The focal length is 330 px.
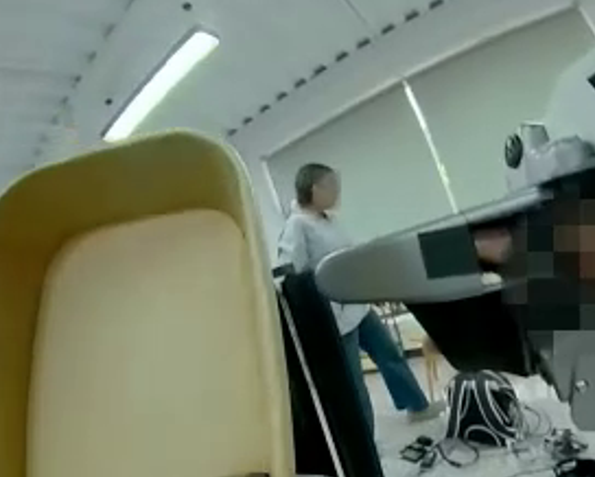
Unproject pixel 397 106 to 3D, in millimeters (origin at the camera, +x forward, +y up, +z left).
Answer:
(3509, 1430, -1053)

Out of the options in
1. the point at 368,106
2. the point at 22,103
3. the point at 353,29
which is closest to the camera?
the point at 22,103

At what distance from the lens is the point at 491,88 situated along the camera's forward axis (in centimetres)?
306.5

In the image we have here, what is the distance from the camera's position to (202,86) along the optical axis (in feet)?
10.208

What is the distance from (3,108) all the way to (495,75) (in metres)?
4.330

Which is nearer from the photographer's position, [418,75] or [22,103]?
[22,103]

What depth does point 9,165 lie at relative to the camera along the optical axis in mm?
2715

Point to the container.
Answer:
[119, 348]

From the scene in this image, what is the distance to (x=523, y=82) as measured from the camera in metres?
2.900

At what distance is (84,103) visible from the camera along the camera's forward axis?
236.6 centimetres

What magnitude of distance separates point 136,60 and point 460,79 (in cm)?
295.9

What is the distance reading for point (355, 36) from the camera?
10.340 ft

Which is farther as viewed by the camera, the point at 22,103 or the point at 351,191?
the point at 351,191

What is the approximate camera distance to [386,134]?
3603 mm

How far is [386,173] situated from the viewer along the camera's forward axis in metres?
3.657

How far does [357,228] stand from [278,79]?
1.834m

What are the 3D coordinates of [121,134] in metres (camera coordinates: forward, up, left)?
(2.548, 0.910, 1.418)

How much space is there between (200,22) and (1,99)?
5.304ft
